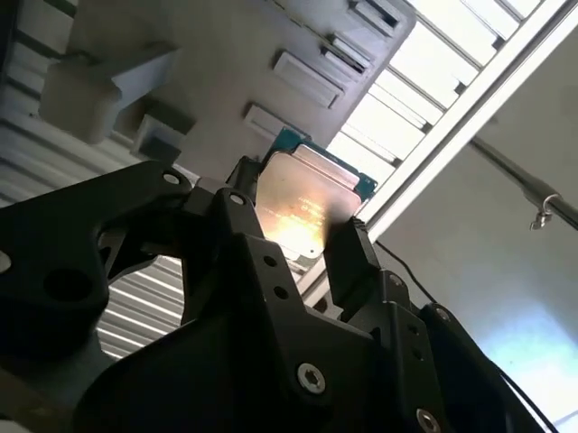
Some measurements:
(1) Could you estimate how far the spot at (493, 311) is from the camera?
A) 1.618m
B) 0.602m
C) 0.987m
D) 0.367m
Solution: A
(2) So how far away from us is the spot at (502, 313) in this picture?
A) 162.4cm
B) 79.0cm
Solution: A
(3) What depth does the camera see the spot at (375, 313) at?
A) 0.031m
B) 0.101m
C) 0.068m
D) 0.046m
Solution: B
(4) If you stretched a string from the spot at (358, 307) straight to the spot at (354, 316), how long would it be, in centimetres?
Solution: 0.6cm
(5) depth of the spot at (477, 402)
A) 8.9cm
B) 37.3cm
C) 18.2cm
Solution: A
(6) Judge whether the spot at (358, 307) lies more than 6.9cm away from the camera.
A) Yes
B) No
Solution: A
